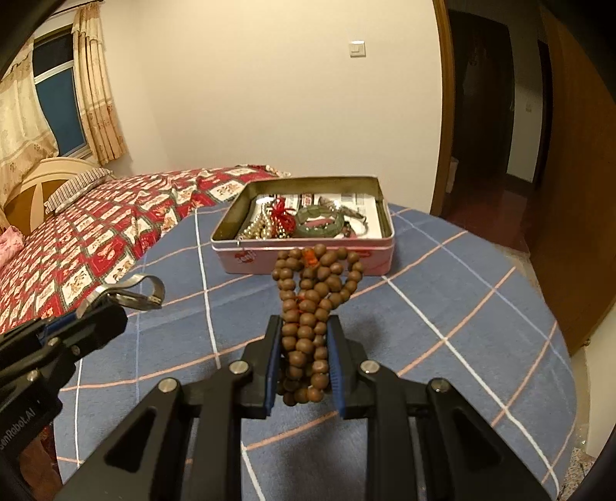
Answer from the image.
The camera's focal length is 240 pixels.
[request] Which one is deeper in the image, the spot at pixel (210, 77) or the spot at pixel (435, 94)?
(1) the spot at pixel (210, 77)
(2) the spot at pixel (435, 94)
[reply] 1
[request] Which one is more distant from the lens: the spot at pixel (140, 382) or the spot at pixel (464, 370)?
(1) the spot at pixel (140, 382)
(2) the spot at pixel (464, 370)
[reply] 1
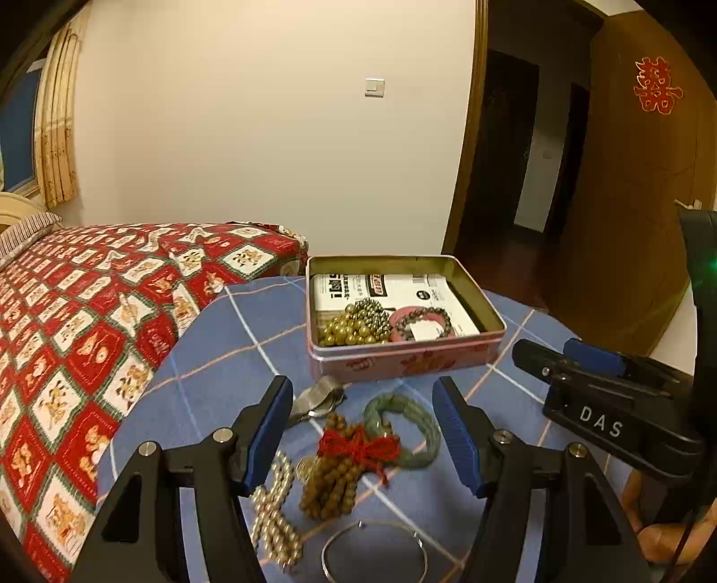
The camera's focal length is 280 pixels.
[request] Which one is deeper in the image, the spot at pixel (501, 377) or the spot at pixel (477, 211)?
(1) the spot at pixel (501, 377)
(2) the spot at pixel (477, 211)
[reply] 2
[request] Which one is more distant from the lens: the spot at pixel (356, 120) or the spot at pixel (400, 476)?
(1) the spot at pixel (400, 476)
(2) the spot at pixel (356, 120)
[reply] 2
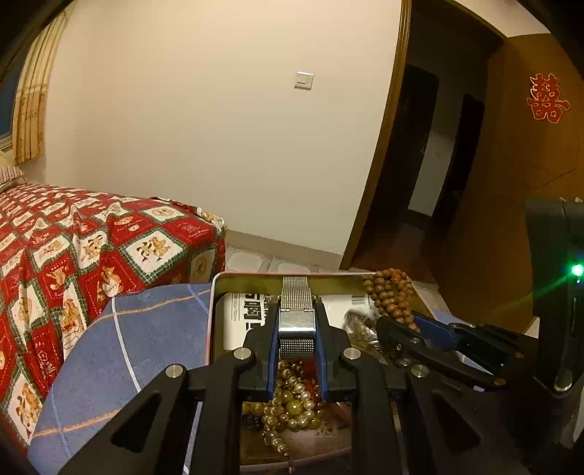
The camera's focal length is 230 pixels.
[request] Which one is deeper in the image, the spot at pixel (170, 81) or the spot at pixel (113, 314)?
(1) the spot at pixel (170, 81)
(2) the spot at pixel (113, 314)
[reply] 1
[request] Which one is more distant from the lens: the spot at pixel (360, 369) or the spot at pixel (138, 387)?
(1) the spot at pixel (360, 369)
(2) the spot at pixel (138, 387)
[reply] 2
